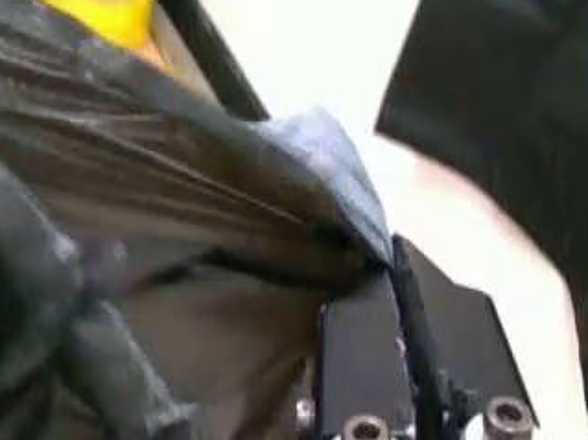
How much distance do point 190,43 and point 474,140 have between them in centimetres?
43.6

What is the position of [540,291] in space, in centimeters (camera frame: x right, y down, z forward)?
(19.1, 4.1, 44.6)

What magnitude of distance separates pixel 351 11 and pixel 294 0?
0.081 metres

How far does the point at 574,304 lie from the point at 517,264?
2.20 inches

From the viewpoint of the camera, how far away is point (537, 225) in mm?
428

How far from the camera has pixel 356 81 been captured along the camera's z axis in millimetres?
555

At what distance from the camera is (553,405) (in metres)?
0.454

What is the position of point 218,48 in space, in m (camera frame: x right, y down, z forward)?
(-0.088, -0.152, 0.723)

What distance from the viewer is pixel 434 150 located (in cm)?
44.2

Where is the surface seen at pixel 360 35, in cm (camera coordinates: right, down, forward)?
(6.0, -12.3, 54.0)

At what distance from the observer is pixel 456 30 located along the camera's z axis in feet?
1.288

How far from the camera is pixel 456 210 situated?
49.6cm

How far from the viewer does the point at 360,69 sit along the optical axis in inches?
21.54

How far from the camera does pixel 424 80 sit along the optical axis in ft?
1.365

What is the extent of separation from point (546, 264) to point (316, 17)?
27.9 cm

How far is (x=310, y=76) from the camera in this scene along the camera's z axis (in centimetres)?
60.3
